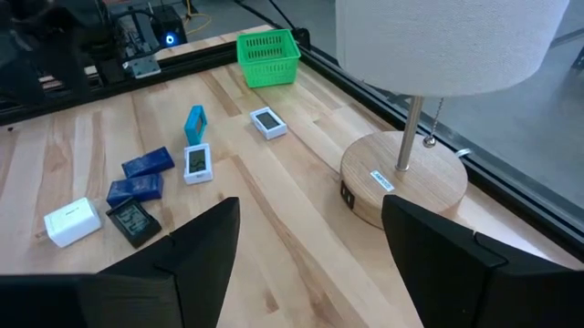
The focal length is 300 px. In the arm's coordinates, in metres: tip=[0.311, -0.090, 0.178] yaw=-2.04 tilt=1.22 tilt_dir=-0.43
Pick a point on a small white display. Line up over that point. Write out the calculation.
Small white display: at (268, 123)
Spot straight below the gripper: below the picture
Offset right in the picture ≈ -0.060 m
Offset up in the picture ≈ 0.316 m
Picture right, in the arm's axes = (cos(yaw), sin(yaw)) = (cos(-2.04), sin(-2.04)) = (-0.452, -0.892)
Picture up, in the arm's axes = (-sin(yaw), cos(yaw)) = (0.892, -0.452)
Move = offset right * picture right + offset up * picture up = -0.060 * (-0.452, -0.892) + 0.316 * (0.892, -0.452) = (0.309, -0.089) m
Target = tip + move = (0.311, -0.090) + (0.309, -0.089) = (0.620, -0.179) m
Distance to move = sqrt(0.309^2 + (-0.089)^2) = 0.322 m
Already lined up (within 0.02 m)? 0.322 >= 0.02, so no
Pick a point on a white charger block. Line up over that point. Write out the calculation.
White charger block: at (71, 222)
Spot straight below the gripper: below the picture
Offset right in the picture ≈ -0.267 m
Offset up in the picture ≈ 0.130 m
Picture right, in the arm's axes = (cos(yaw), sin(yaw)) = (cos(-2.04), sin(-2.04)) = (-0.452, -0.892)
Picture up, in the arm's axes = (-sin(yaw), cos(yaw)) = (0.892, -0.452)
Move = offset right * picture right + offset up * picture up = -0.267 * (-0.452, -0.892) + 0.130 * (0.892, -0.452) = (0.237, 0.179) m
Target = tip + move = (0.311, -0.090) + (0.237, 0.179) = (0.548, 0.089) m
Distance to move = sqrt(0.237^2 + 0.179^2) = 0.297 m
Already lined up (within 0.02 m)? 0.297 >= 0.02, so no
